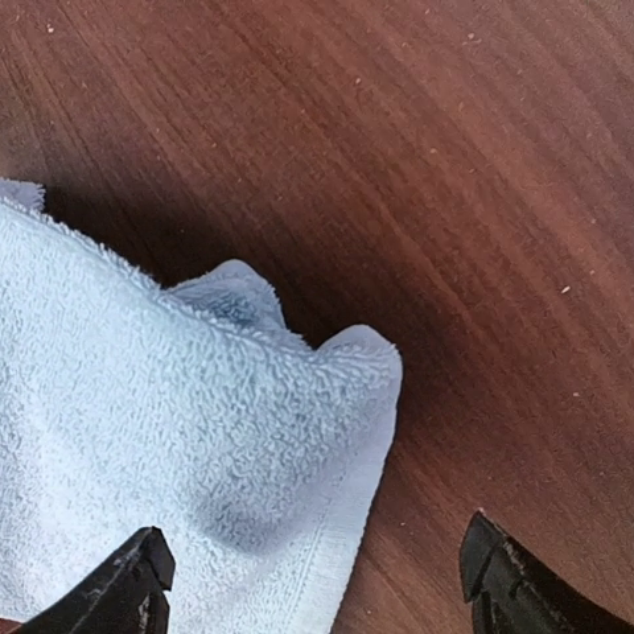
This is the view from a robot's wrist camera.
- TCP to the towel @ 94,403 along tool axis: 27 mm.
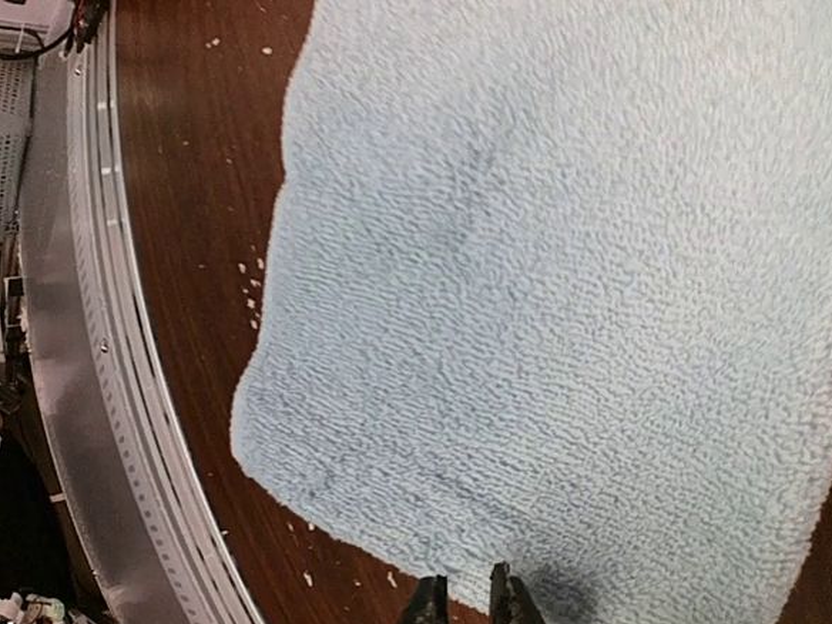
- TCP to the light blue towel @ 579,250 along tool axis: 32 mm.
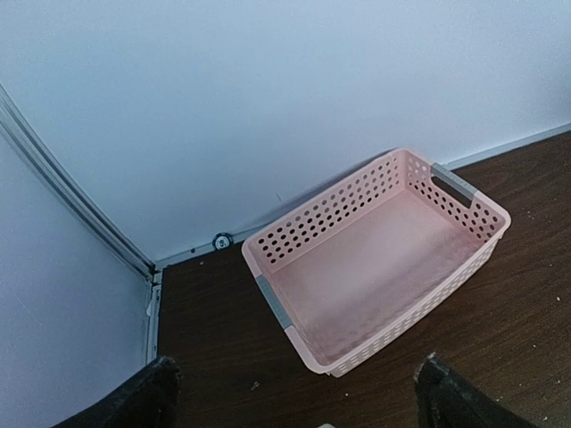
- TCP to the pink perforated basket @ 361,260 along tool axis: 300 mm.
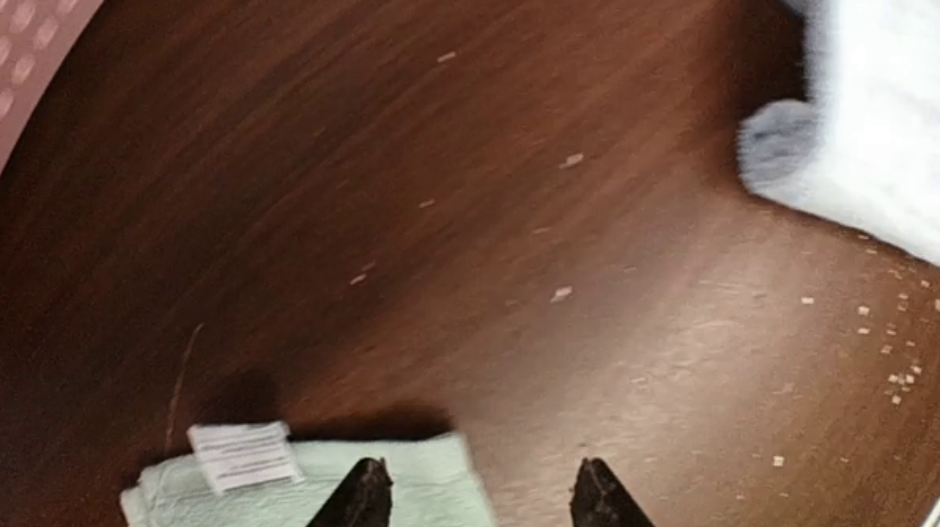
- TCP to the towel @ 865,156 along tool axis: 96 mm.
